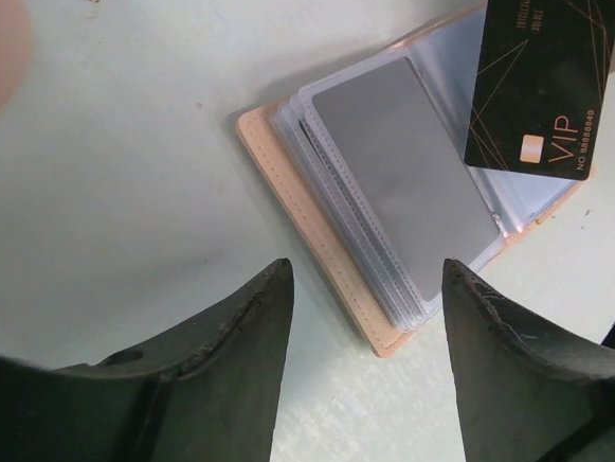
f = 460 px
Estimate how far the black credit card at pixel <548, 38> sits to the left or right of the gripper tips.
7.4 cm to the right.

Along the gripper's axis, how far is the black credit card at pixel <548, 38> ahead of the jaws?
9.0 cm.

